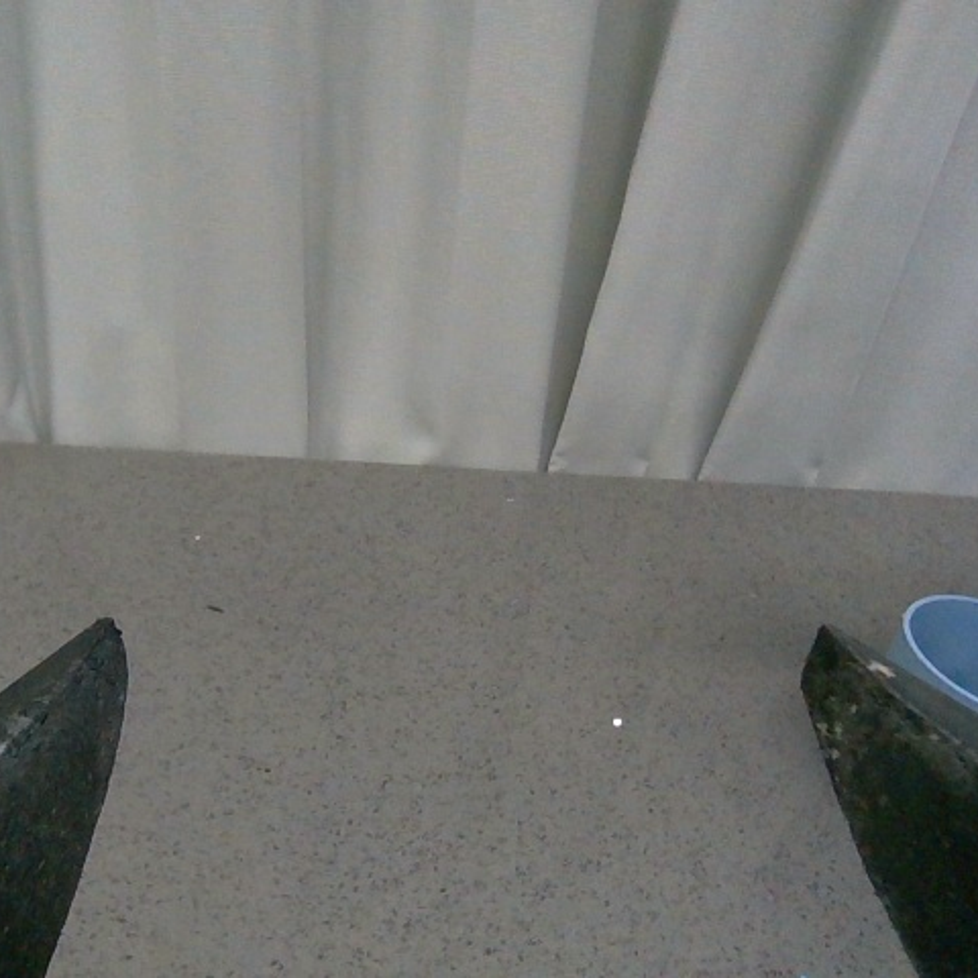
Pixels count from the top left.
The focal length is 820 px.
Input: How far ahead, along the approach direction, is the cup near column 976, row 657 from the gripper fingers?
Output: 22.4 centimetres.
Input: side-to-side offset of the cup near column 976, row 657 from fingertips
Output: 28.0 centimetres to the right.
